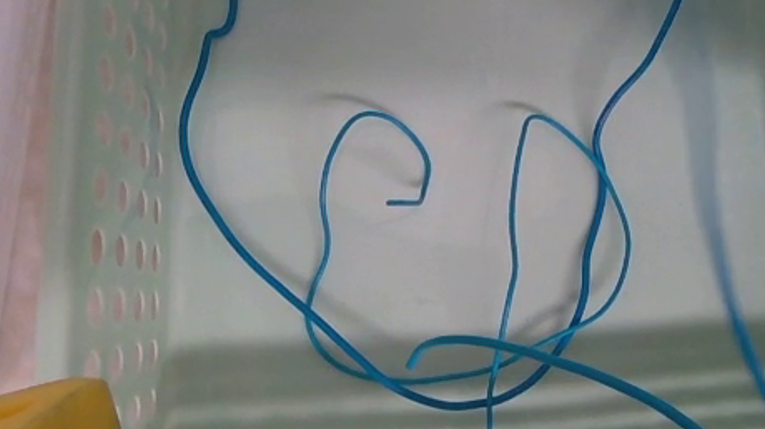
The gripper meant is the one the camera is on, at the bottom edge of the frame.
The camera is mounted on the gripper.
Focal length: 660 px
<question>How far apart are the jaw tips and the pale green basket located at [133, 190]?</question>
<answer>13.2cm</answer>
